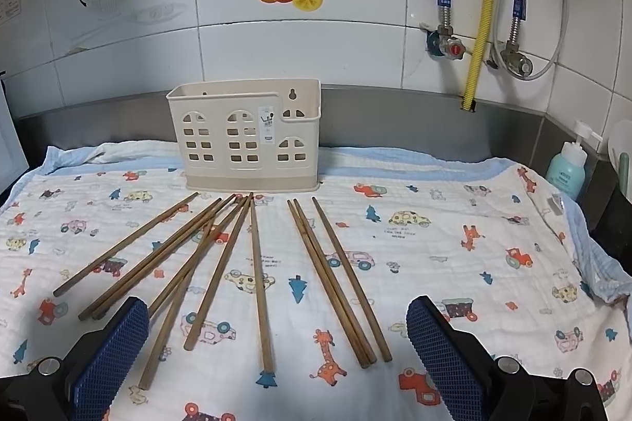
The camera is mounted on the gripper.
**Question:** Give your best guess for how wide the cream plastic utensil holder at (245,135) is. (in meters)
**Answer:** 0.188 meters

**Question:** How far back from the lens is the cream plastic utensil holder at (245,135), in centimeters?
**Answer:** 39.2 centimeters

